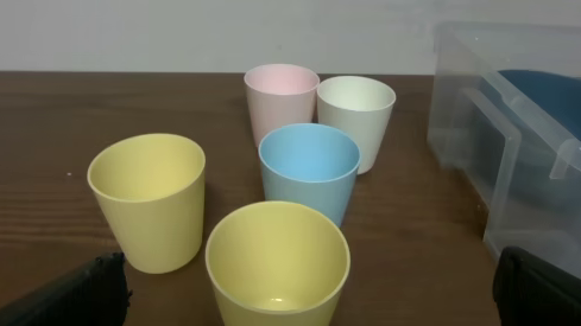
Operator: how far in front of the tool tip is the yellow cup seen at column 146, row 174, along the approach
(Unit: cm)
Robot: 17.8 cm.
Operator: how far in front of the tool tip is the blue cup seen at column 309, row 155, along the approach
(Unit: cm)
Robot: 21.1 cm.
Operator: Does reaching the yellow cup seen at column 146, row 174 mean moving the hand left or right?
Robot: Left.
Operator: By how much, and which way, is the blue cup seen at column 309, row 155 off to the side of the gripper? (Unit: cm)
Robot: Right: 0.5 cm.
